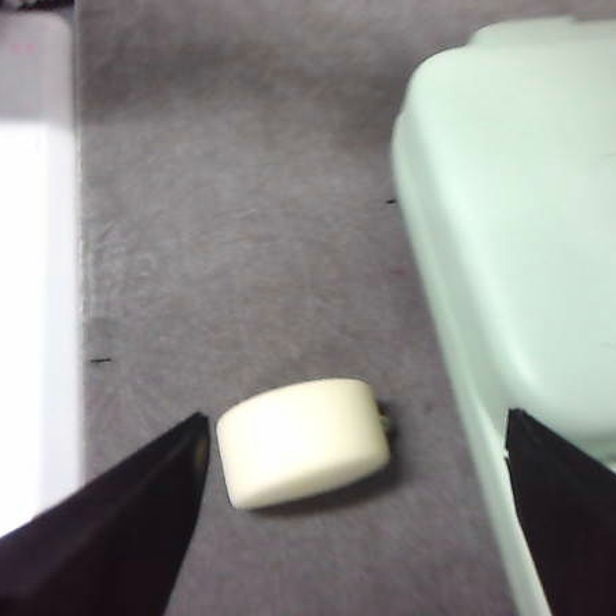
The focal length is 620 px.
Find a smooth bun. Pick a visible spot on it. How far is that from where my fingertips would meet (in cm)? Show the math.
Where the fingertips would meet: at (362, 432), depth ≈ 12.3 cm
Smooth bun: at (307, 440), depth ≈ 22.3 cm
Forward = object depth − fingertip depth = 22.3 − 12.3 = 10.0 cm
Right of the fingertips ≈ -1.9 cm
Down from the fingertips ≈ 2.7 cm
Distance = √(forward² + right² + down²) = √(10.0² + (-1.9)² + 2.7²) = 10.5 cm
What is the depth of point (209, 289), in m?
0.29
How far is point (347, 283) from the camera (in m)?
0.30
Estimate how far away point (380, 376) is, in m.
0.28
